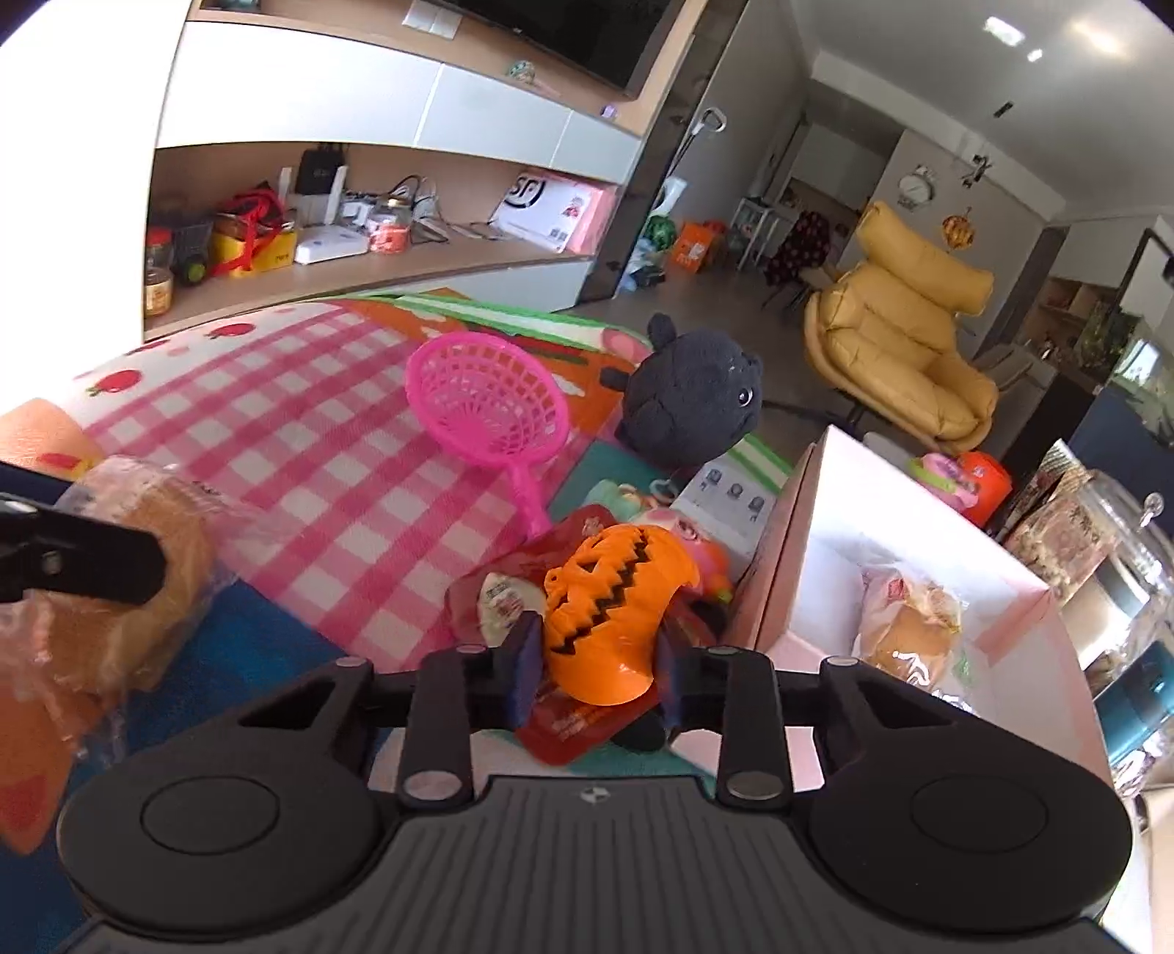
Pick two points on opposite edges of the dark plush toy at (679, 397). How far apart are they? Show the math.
Real size ≈ 8.2 cm
Edges: (631, 450), (732, 340)
Size in pixels = √((732 - 631)² + (450 - 340)²) = 149 px
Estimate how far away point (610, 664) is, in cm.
13.4
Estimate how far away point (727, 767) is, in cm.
6.1
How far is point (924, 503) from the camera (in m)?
0.28
